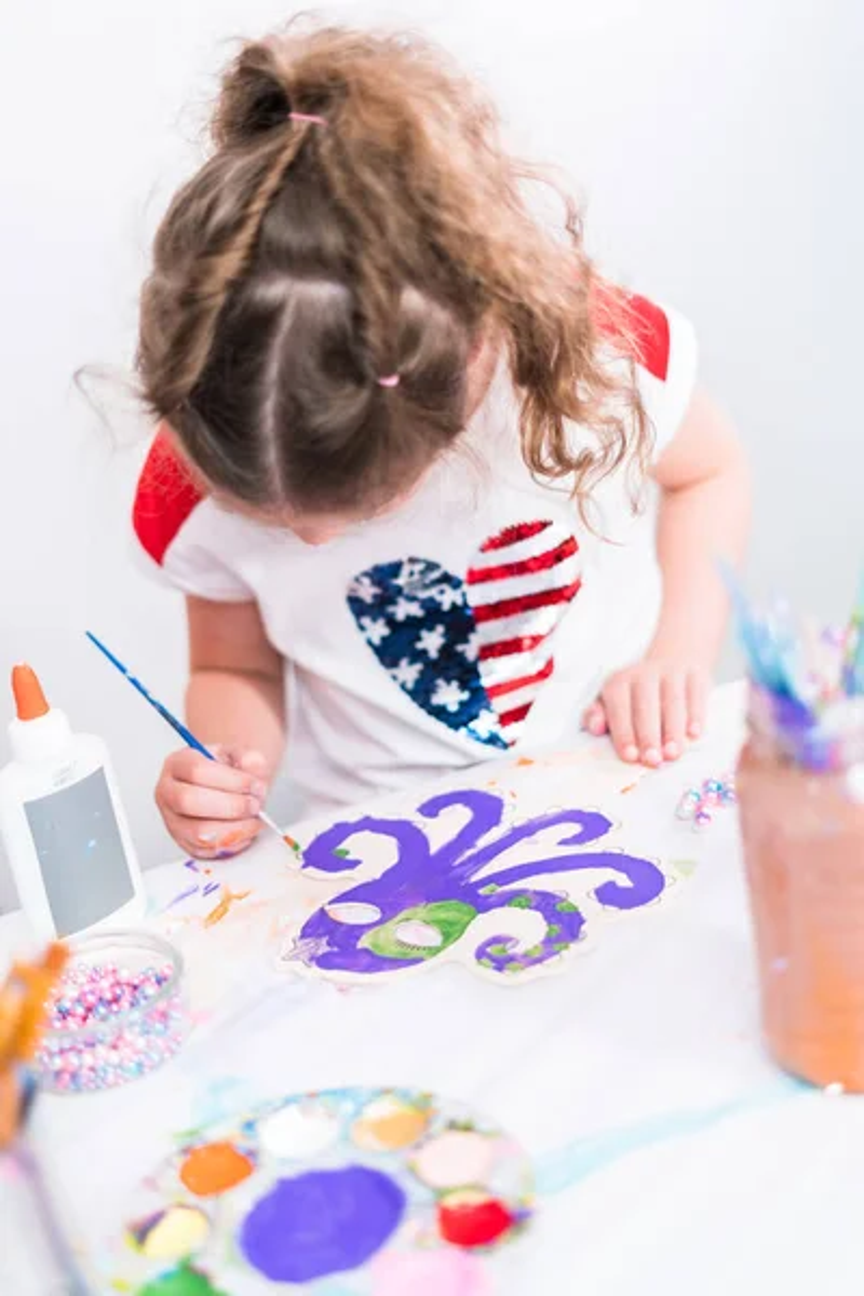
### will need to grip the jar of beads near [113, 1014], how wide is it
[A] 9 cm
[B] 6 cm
[B] 6 cm

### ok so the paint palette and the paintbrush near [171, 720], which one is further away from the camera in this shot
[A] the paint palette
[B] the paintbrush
[B] the paintbrush

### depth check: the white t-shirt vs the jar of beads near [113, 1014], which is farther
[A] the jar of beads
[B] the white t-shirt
[B] the white t-shirt

